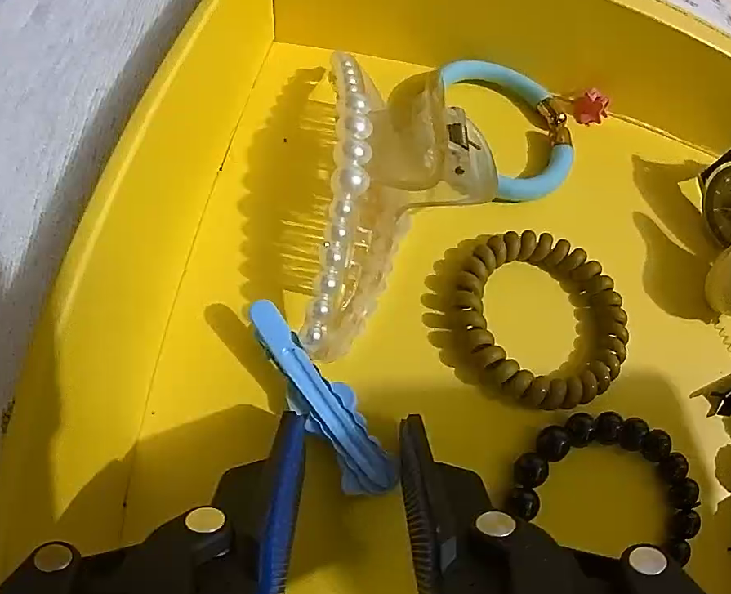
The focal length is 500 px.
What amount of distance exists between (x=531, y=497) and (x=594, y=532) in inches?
1.02

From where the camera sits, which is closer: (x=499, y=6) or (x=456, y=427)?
(x=456, y=427)

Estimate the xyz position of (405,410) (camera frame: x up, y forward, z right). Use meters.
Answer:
(-0.030, 0.130, 0.011)

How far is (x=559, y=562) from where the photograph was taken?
67 millimetres

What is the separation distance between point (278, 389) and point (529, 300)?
3.06 inches

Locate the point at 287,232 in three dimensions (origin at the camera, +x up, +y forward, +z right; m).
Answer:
(0.019, 0.149, -0.023)

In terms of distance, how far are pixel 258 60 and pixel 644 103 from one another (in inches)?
6.25

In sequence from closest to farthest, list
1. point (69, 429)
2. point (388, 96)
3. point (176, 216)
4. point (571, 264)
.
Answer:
point (69, 429)
point (176, 216)
point (571, 264)
point (388, 96)

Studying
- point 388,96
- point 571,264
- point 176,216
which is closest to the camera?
point 176,216

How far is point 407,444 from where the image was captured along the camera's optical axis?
0.349ft

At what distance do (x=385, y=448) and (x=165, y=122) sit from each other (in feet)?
0.319

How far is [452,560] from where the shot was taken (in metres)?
0.072

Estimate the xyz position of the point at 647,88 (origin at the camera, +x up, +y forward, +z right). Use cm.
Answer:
(8.6, 17.3, 11.7)

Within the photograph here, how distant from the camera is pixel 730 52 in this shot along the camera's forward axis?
0.149 m

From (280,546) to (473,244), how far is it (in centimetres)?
10.6

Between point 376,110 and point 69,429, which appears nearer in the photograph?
point 69,429

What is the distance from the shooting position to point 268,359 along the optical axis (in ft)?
0.429

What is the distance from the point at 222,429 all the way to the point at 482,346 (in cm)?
7.2

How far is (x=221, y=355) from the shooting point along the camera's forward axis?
0.433 ft

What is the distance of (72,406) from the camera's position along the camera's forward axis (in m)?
0.087

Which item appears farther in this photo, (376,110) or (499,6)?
(499,6)

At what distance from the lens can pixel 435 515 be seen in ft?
0.267

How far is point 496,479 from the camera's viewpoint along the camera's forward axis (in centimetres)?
12.5
